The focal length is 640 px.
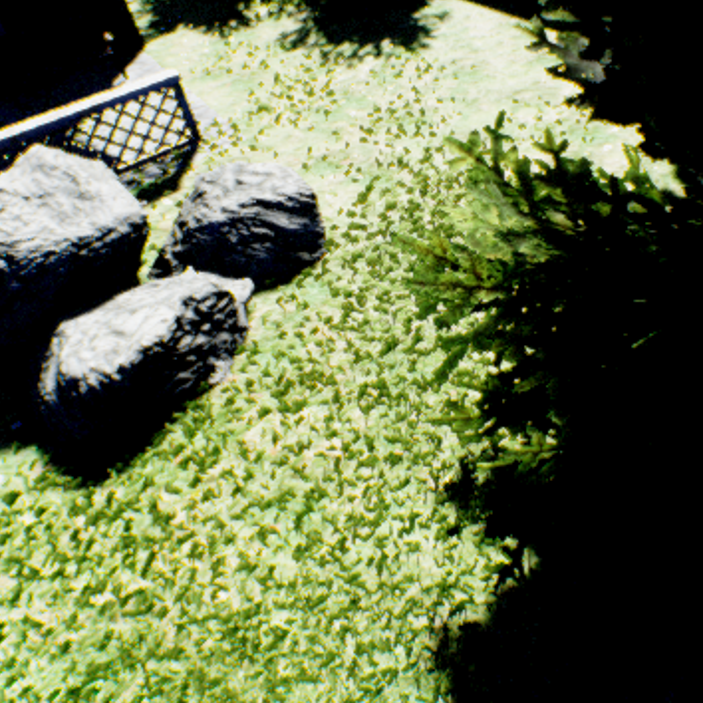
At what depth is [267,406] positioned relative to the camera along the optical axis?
222 inches

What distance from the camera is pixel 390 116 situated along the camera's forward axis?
339 inches

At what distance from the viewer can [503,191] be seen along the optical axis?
14.0 ft

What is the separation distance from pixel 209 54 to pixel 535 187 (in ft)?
30.3

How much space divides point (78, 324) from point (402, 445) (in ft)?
9.97

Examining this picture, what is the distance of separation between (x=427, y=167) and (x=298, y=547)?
4.74 m

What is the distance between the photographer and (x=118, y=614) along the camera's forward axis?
478cm

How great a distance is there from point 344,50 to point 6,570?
889 centimetres

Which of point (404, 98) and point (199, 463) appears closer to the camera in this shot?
point (199, 463)

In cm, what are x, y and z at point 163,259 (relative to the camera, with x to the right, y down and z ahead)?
(-203, -105, 717)

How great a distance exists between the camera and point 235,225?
21.7ft

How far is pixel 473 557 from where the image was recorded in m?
4.47

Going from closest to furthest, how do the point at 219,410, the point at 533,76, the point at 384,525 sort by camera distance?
the point at 384,525 < the point at 219,410 < the point at 533,76

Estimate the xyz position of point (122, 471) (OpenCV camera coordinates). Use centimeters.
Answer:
(-180, 91, 554)

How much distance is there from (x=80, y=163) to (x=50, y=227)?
99 centimetres

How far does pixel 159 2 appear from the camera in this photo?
1391 cm

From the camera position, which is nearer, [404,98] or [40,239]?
[40,239]

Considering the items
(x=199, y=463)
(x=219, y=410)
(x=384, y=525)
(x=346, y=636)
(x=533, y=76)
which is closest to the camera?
(x=346, y=636)

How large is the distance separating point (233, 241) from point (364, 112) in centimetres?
354

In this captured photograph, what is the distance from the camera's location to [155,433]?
5.61 m

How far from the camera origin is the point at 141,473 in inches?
215

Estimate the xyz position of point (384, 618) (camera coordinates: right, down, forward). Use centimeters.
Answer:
(24, 166, 436)

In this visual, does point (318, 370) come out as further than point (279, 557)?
Yes
